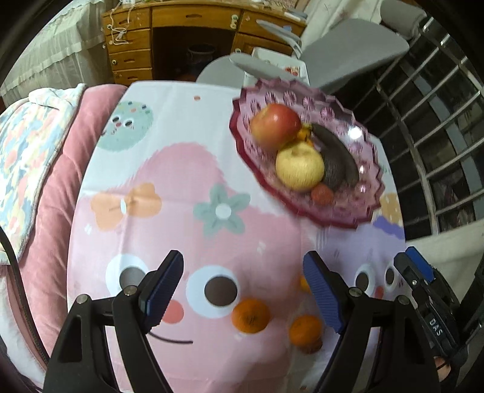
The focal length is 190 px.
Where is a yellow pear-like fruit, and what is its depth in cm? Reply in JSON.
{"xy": [299, 165], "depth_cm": 21.5}
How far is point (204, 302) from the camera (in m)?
0.20
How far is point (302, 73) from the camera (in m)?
0.63
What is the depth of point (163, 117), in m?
0.27
